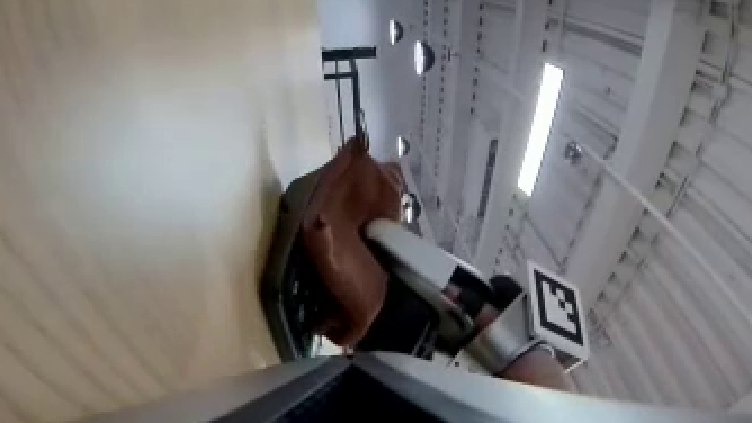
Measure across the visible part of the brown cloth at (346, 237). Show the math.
True span ≈ 15.6 cm
Edge pixels: (329, 339), (364, 139)
Apparent span = √((364 − 329)² + (339 − 139)²) = 203 px
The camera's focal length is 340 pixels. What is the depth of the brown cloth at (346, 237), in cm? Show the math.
Depth = focal length × true span / apparent span = 340 × 15.6 / 203 = 26.1 cm
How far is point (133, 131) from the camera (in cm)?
7.6
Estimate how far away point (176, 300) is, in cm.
9.1
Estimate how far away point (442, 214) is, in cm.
505.6
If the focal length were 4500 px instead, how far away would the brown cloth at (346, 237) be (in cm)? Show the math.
Depth = focal length × true span / apparent span = 4500 × 15.6 / 203 = 345.8 cm
